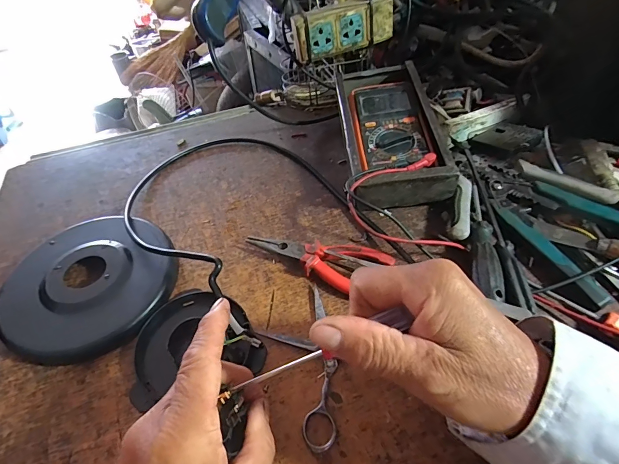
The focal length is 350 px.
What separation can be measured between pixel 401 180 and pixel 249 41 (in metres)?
0.832

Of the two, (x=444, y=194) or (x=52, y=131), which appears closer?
(x=444, y=194)

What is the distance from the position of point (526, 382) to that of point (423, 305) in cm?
5.8

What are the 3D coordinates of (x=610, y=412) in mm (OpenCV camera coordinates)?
(135, 81, 160)

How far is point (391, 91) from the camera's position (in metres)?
0.461

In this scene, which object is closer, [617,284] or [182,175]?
[617,284]

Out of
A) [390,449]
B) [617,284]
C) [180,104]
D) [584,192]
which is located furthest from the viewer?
[180,104]

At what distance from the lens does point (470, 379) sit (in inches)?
6.53

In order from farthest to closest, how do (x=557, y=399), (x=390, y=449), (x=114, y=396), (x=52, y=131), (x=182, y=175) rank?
(x=52, y=131) → (x=182, y=175) → (x=114, y=396) → (x=390, y=449) → (x=557, y=399)

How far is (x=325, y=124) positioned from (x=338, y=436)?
414 millimetres

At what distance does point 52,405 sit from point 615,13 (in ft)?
2.179

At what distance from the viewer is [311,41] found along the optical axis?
0.458 meters

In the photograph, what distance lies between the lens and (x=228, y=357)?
0.286m

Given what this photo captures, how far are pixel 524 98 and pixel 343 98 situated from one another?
24.4 centimetres

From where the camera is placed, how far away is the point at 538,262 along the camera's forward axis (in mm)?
343

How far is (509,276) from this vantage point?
313 mm

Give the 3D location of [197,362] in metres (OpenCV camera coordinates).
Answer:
(-0.061, 0.072, 0.190)

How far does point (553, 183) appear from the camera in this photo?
0.386m

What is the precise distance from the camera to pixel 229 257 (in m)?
0.364

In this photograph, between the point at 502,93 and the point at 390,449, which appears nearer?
the point at 390,449

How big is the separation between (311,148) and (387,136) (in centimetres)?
11.7

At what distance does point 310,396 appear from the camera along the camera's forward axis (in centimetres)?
27.2

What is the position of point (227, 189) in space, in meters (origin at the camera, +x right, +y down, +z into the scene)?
(-0.103, -0.054, 0.436)
